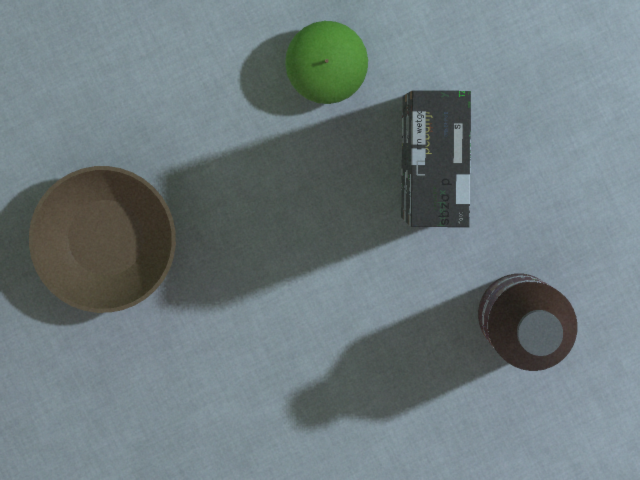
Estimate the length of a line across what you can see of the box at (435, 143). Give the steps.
Physical size ≈ 8.9 cm
Edge pixels: (435, 226), (436, 91)
Apparent size = sqrt((436 - 435)^2 + (226 - 91)^2) = 135 px
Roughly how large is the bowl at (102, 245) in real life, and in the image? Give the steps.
Physical size ≈ 10.7 cm
Edge pixels: (102, 166), (102, 312)
Apparent size = 312 - 166 = 146 px
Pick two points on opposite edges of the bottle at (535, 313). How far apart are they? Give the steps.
Physical size ≈ 5.9 cm
Edge pixels: (497, 352), (557, 291)
Apparent size = sqrt((557 - 497)^2 + (352 - 291)^2) = 86 px
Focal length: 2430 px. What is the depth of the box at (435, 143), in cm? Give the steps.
Depth = focal length * physical size / apparent size = 2430 * 8.9 / 135 = 160.2 cm
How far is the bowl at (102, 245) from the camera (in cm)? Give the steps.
Depth = focal length * physical size / apparent size = 2430 * 10.7 / 146 = 178.1 cm
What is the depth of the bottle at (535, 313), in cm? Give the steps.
Depth = focal length * physical size / apparent size = 2430 * 5.9 / 86 = 166.7 cm
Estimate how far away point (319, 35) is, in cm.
174.6
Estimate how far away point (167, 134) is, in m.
1.80
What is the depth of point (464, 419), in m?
1.81
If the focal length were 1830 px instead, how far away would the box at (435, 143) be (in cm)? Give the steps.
Depth = focal length * physical size / apparent size = 1830 * 8.9 / 135 = 120.6 cm
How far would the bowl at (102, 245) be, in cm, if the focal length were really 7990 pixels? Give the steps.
Depth = focal length * physical size / apparent size = 7990 * 10.7 / 146 = 585.6 cm
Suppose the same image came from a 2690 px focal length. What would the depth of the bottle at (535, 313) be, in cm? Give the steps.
Depth = focal length * physical size / apparent size = 2690 * 5.9 / 86 = 184.5 cm
